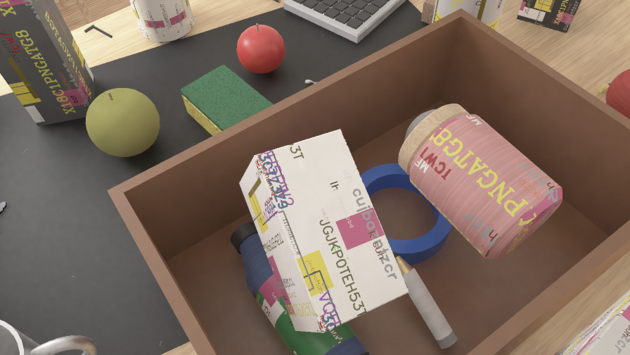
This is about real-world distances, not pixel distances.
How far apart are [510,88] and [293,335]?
315mm

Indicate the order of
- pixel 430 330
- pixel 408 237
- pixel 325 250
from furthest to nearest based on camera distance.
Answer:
pixel 408 237, pixel 430 330, pixel 325 250

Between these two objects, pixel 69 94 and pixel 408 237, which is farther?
pixel 69 94

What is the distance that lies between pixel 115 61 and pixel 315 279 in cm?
47.9

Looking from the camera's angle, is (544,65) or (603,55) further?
(603,55)

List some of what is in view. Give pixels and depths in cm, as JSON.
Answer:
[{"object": "box", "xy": [320, 232], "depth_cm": 33.5}, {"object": "marker", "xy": [426, 305], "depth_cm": 41.2}, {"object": "sponge", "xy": [221, 100], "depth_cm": 55.3}, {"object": "jar", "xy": [478, 180], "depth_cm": 35.7}]

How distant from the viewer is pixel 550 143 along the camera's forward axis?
48.0 cm

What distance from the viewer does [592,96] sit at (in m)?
0.425

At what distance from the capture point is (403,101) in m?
0.541

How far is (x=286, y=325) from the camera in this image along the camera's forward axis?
0.392 metres

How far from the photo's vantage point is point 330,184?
34.7 centimetres

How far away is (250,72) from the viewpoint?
0.635 metres

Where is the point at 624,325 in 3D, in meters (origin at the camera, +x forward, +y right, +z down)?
(0.213, 0.133, 0.064)

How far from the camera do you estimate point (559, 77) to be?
44.0 cm

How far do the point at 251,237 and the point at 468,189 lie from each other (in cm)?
19.5

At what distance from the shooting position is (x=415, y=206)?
1.653ft

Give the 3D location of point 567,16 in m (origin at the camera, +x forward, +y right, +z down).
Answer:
(0.642, 0.328, -0.209)

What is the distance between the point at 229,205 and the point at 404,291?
0.205 meters
